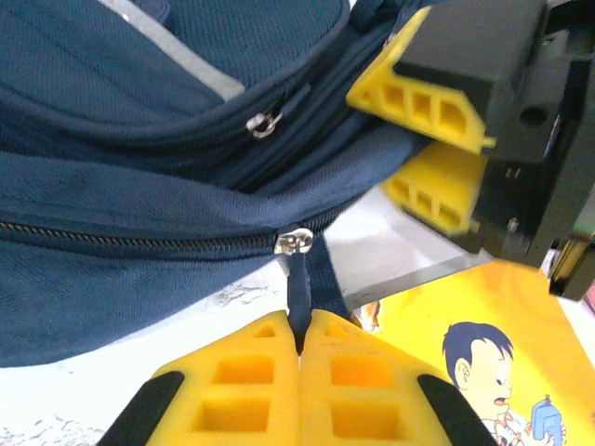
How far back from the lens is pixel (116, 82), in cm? I'd say 13.9 centimetres.
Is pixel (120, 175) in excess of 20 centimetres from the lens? No.
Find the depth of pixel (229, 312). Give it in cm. The depth is 18.1 centimetres.
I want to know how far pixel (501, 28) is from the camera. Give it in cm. 10.5 centimetres, roughly.
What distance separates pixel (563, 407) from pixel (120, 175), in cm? Roughly 26.2 centimetres in a straight line.
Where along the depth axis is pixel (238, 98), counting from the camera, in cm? I'd estimate 14.1 centimetres.
